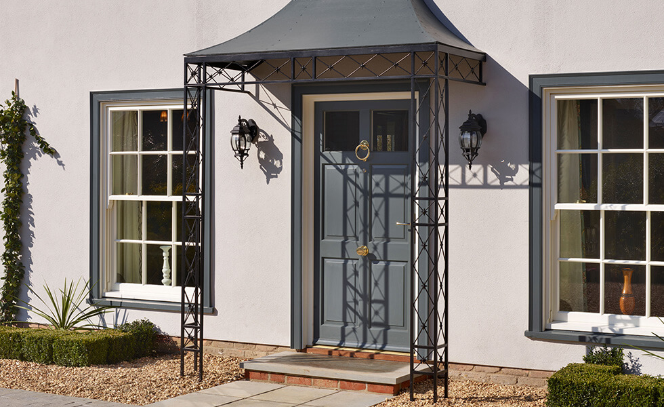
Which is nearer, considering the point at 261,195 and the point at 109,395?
the point at 109,395

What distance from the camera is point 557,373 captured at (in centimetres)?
635

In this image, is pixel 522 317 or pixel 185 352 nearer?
pixel 522 317

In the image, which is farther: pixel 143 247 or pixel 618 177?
pixel 143 247

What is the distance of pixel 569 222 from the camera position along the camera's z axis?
7.11m

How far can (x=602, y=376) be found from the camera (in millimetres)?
6207

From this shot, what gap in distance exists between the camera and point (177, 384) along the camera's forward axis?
728 centimetres

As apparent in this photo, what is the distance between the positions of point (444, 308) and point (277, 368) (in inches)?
65.1

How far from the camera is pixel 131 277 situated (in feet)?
29.7

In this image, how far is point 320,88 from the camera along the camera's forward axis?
25.8 ft

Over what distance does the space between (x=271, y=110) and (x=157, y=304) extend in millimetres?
2475

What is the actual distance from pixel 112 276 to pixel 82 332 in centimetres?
79

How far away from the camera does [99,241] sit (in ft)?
29.4

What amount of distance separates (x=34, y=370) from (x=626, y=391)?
5514mm

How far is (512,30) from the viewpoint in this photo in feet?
23.3

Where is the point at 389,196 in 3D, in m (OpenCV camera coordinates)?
(0.55, -0.07, 7.67)

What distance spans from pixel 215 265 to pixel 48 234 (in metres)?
2.26

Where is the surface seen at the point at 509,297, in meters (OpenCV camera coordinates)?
(1.59, 0.84, 7.16)

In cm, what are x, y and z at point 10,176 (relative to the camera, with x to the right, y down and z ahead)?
(-376, -32, 934)

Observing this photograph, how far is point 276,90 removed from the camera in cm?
811

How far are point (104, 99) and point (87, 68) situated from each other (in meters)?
0.44
